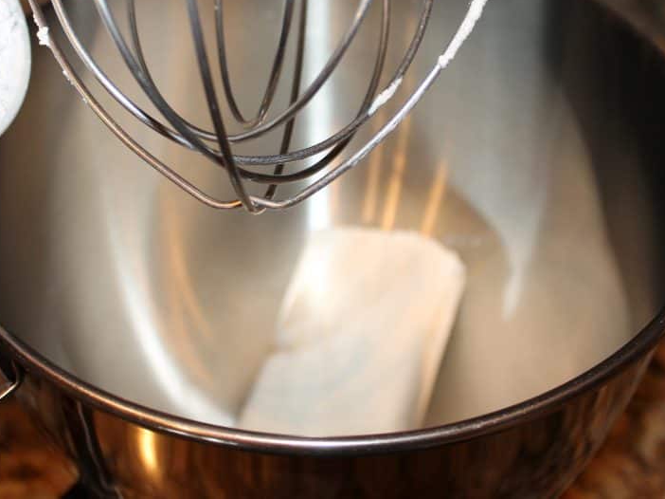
Q1. What is the distance between the block of cream cheese seen at (358, 336) and the mixing bowl rim seen at (415, 435), measured point to point?
a) 17.2 cm
b) 8.9 cm
A1. a

Q2. Compare the depth of the mixing bowl rim and the block of cream cheese. Which is farther?
a) the block of cream cheese
b) the mixing bowl rim
A2. a

Q3. Tell me the distance from the camera to point (481, 348).
a) 226.1 cm
b) 109.7 cm
c) 53.3 cm
d) 25.9 cm
A3. c

Q4. Camera distance of point (66, 126)?
a) 24.3 cm
b) 74.7 cm
c) 51.3 cm
d) 35.3 cm
A4. c

Q5. Find the distance between point (332, 329) and the camera.
a) 54.1 cm
b) 85.8 cm
c) 136.0 cm
A5. a

Q6. How far do you reckon point (66, 126) is from point (332, 329)?
a) 24.4 cm
b) 3.2 cm
c) 12.4 cm
d) 6.3 cm
A6. c

Q7. distance camera point (464, 135)
a) 55.5 cm
b) 126.5 cm
c) 83.8 cm
d) 36.7 cm
A7. a

